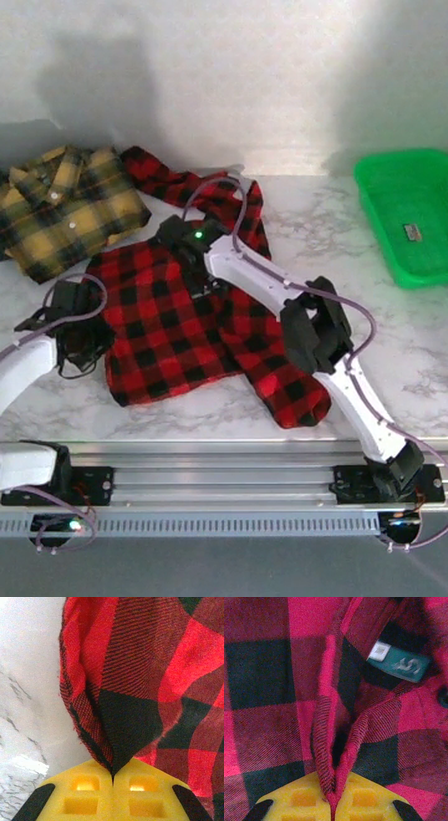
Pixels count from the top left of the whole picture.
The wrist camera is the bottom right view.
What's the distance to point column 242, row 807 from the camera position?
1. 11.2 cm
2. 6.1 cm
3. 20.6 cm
1
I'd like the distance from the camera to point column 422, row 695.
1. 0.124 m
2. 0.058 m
1
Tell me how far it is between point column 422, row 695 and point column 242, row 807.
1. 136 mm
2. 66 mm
1
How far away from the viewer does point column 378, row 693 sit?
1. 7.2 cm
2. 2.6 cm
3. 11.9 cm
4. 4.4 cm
3
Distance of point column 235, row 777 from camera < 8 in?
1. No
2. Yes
2
